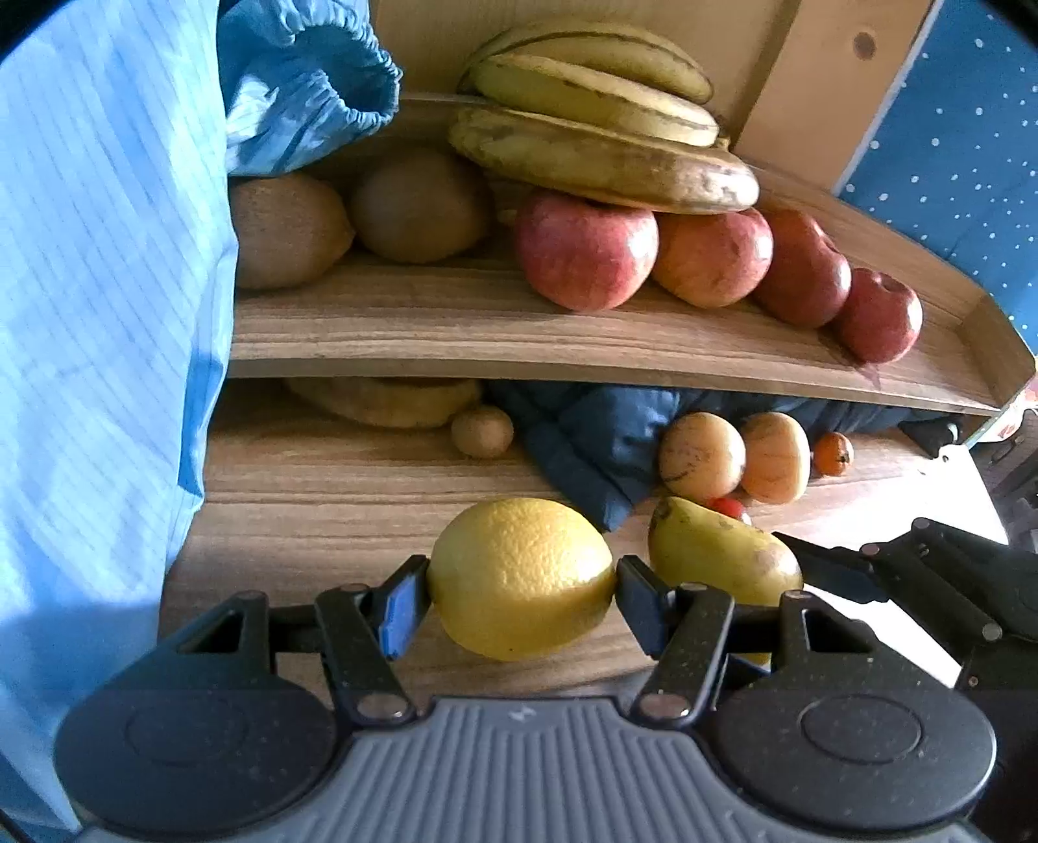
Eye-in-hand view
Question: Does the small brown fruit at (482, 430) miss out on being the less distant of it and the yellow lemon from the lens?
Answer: yes

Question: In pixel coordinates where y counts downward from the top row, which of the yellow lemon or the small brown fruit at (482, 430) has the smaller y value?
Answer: the small brown fruit

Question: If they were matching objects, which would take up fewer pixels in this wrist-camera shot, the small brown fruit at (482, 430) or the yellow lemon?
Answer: the small brown fruit

